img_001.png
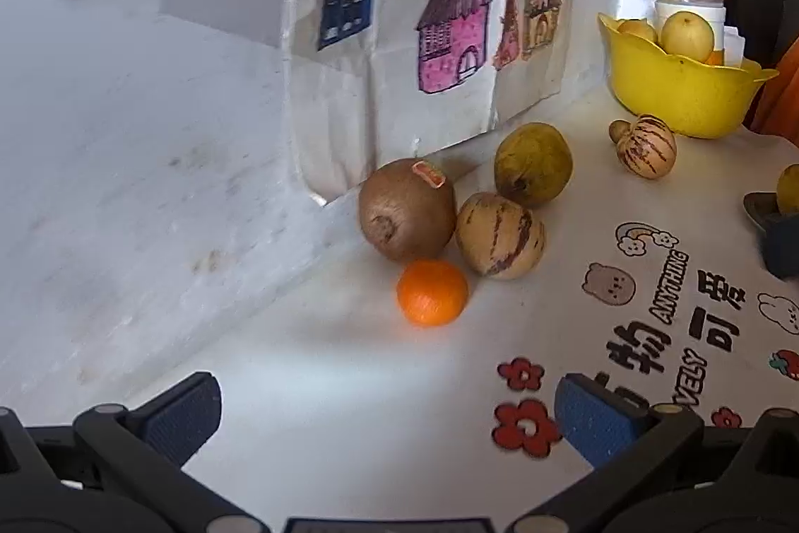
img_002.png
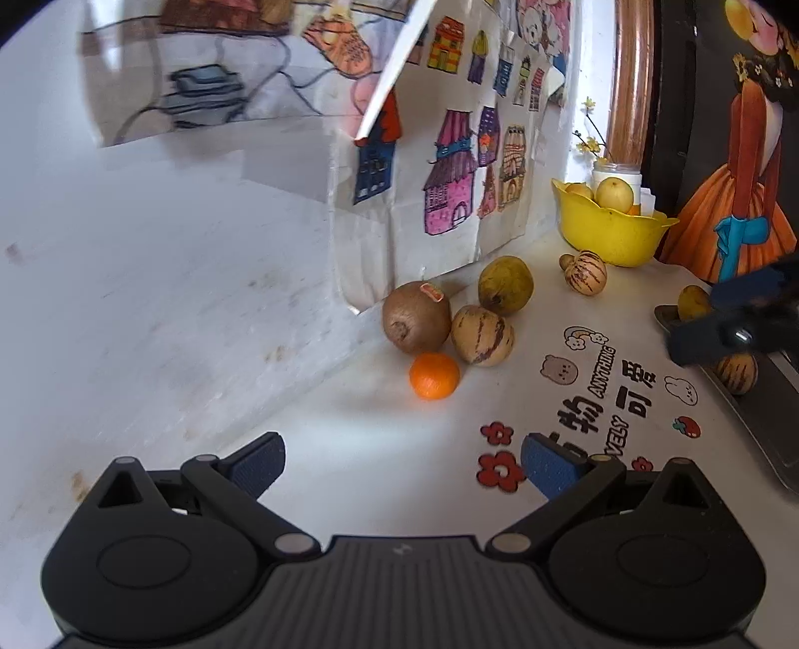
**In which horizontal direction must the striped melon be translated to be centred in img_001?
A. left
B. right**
A

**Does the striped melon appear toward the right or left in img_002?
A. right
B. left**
A

